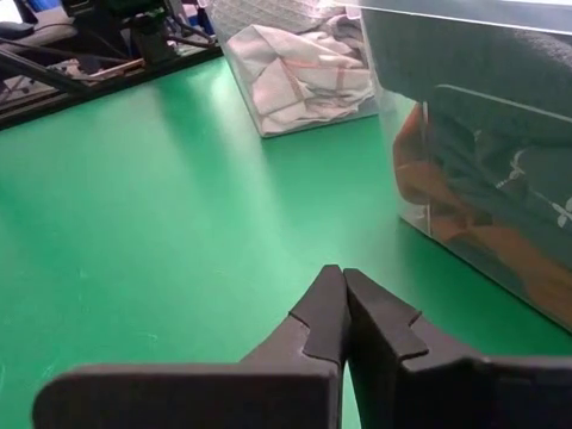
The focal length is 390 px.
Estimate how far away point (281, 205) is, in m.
0.320
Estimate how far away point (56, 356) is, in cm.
25.1
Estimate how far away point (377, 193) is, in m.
0.306
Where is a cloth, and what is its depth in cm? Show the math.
Position in the image: (304, 76)
Endpoints: (247, 86), (356, 53)
Span in pixels = √((356 - 247)² + (86 - 53)²) = 114 px
Actual span ≈ 10.6 cm
Distance = focal length × actual span / span in pixels = 390 × 10.6 / 114 = 36.3 cm
